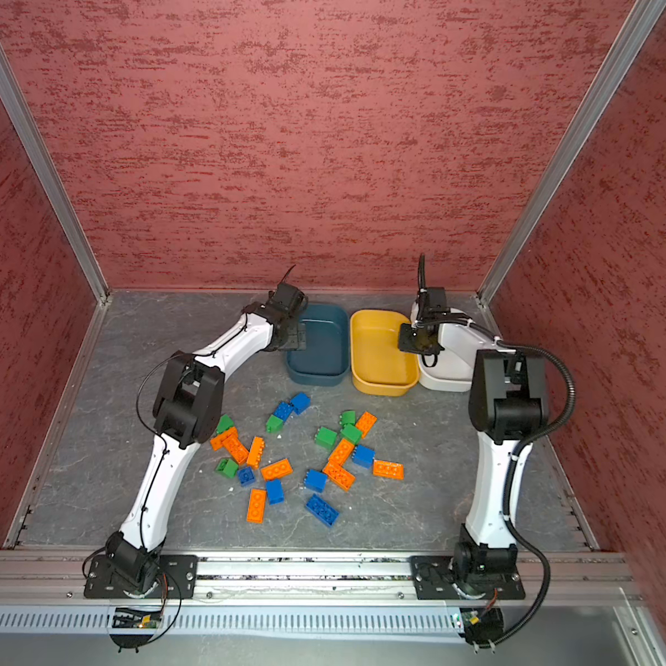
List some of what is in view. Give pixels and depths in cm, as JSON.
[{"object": "large blue lego", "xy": [316, 505], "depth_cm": 84.6}, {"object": "orange lego", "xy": [256, 501], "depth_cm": 84.3}, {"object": "orange lego", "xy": [271, 473], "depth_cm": 88.3}]
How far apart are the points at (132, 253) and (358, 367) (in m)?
0.723
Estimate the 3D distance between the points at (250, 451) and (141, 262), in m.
0.660
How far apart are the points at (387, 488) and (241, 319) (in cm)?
48.9
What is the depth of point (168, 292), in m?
1.243
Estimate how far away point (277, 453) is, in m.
0.923
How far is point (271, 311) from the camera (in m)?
0.789
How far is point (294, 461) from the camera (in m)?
0.908
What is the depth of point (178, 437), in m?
0.645
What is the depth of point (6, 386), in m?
0.845
